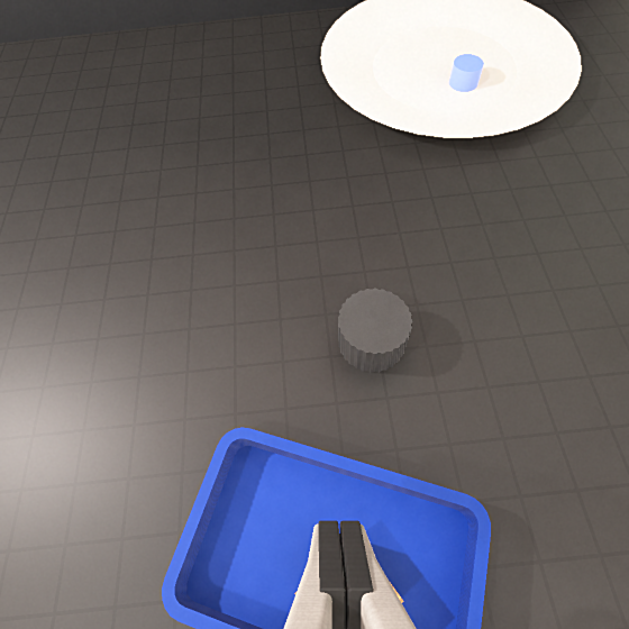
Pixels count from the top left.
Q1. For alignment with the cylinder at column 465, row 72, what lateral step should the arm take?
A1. 0.132 metres to the right

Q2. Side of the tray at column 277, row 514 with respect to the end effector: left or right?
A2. Left

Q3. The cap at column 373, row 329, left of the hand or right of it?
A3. Right

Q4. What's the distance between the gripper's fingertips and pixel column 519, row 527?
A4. 0.141 metres

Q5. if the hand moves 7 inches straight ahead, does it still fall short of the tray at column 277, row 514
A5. No

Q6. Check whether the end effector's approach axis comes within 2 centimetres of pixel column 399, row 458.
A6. No

